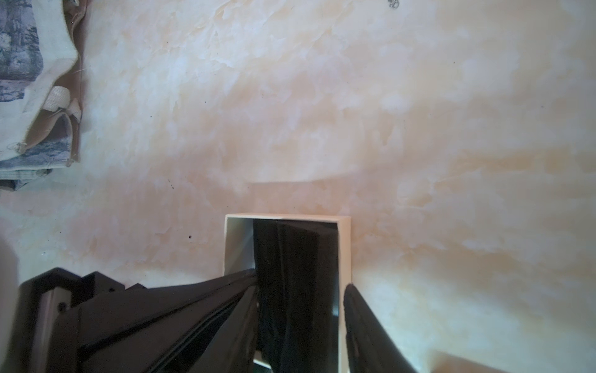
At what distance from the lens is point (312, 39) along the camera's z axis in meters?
0.174

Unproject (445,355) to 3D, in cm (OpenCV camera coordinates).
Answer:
(8.3, 9.3, 11.9)

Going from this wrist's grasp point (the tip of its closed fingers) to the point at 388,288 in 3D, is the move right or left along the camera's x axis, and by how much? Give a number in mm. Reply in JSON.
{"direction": "right", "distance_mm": 56}

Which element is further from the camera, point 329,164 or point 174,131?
point 174,131

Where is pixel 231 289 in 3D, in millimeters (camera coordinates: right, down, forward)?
(-35, 53, 108)

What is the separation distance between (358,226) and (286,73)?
133mm

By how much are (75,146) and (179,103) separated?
220mm

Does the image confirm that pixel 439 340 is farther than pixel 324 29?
No

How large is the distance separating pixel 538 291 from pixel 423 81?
12.4 cm

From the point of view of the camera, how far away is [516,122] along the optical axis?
4.60 inches

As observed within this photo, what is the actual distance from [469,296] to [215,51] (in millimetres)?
281

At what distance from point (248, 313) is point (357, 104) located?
0.455ft

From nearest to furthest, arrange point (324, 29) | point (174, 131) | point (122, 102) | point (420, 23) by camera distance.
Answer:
point (420, 23)
point (324, 29)
point (174, 131)
point (122, 102)

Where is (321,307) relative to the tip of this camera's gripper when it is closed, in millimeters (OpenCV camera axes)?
(11, 10, 11)

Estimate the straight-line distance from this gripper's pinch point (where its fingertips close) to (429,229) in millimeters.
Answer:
89

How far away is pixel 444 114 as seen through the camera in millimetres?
131

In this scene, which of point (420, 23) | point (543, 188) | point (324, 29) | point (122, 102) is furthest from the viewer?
point (122, 102)

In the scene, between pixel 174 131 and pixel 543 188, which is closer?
pixel 543 188

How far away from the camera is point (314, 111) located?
0.546 ft

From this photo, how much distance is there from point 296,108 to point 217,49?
0.118m

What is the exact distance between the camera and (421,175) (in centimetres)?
13.3

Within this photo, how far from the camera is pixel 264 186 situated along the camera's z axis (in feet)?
0.583

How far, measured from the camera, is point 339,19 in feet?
0.546

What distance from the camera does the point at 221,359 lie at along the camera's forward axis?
61mm

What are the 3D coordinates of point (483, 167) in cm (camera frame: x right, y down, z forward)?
(10.7, -0.7, 12.1)

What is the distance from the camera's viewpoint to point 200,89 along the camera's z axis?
22.2 cm

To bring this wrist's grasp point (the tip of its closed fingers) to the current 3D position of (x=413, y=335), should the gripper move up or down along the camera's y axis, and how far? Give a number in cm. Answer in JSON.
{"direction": "down", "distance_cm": 3.7}
